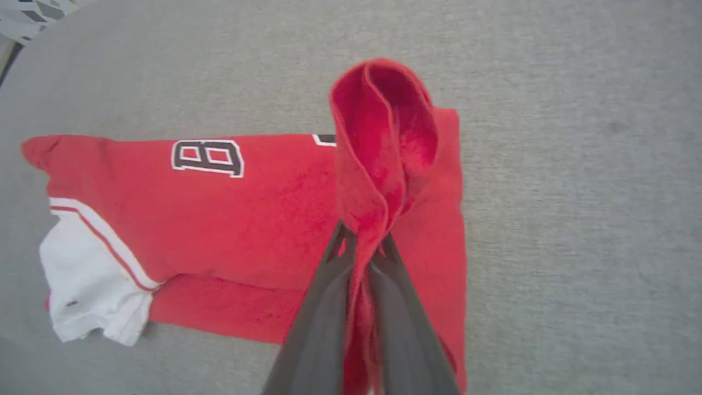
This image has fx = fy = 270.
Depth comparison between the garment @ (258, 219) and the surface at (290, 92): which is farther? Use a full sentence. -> For the garment @ (258, 219) versus the surface at (290, 92), the deeper object is the surface at (290, 92).
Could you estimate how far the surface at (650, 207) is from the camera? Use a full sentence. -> As far as I can tell, the surface at (650, 207) is 12.2 centimeters from the camera.
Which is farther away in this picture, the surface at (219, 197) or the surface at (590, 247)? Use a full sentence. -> Of the surface at (219, 197) and the surface at (590, 247), the one with the larger depth is the surface at (219, 197).
